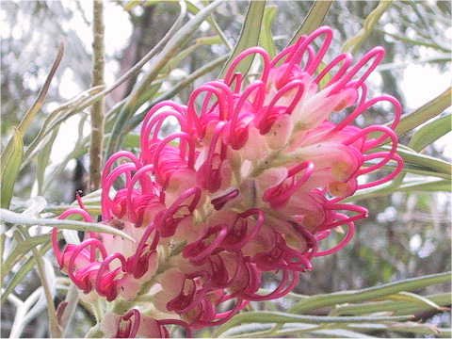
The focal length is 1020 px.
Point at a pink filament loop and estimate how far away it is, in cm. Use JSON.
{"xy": [367, 106], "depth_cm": 24.0}
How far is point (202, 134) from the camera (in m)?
0.24
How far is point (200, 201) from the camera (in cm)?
24.3
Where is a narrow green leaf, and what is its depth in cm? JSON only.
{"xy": [403, 188], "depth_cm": 33.1}
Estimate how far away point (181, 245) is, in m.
0.25
